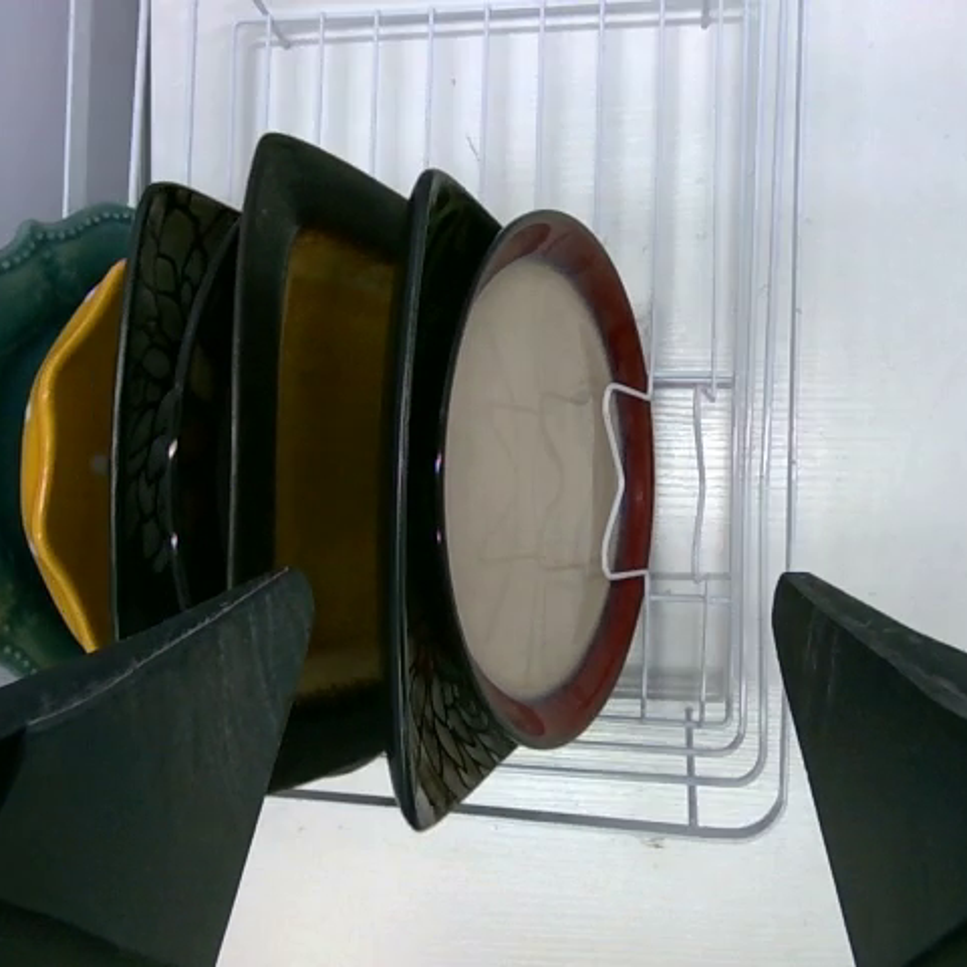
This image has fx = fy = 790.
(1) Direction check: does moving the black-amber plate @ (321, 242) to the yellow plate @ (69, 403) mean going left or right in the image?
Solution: left
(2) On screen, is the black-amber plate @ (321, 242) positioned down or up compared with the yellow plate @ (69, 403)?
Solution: up
